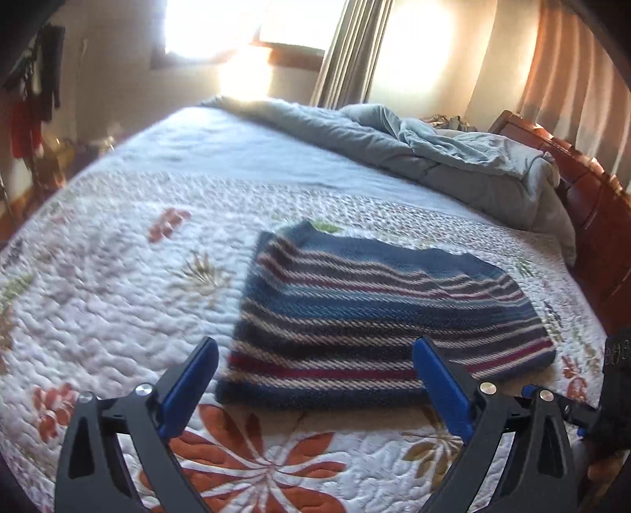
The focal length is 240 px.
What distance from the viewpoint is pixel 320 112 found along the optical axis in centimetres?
98.7

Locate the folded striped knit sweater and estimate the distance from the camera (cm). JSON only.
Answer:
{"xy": [379, 316], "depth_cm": 24.4}

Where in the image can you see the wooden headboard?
[592,197]

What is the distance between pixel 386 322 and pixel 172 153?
743 millimetres

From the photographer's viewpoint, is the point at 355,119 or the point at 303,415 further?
the point at 355,119

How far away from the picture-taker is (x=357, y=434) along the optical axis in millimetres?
181

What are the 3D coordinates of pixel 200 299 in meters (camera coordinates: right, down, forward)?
(-0.133, 0.036, 0.256)

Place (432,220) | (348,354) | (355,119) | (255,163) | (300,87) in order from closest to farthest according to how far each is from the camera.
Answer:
(348,354) < (432,220) < (255,163) < (355,119) < (300,87)

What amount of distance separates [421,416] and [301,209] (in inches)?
16.27

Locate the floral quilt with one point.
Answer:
(99, 316)

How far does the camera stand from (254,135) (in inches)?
32.47

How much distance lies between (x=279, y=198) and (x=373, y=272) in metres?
0.293

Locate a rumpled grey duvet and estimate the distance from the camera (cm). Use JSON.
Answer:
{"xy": [434, 158], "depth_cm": 72.3}

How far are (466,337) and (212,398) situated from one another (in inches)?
11.55

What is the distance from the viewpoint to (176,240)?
1.039 feet

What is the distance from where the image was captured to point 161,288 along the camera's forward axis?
9.80 inches

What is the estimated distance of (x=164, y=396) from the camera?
0.219ft

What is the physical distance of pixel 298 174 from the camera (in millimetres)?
639

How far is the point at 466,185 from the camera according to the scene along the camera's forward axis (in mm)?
708

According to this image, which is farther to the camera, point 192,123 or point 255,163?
point 192,123

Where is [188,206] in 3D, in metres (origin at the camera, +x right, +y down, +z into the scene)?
(-0.230, -0.112, 0.388)
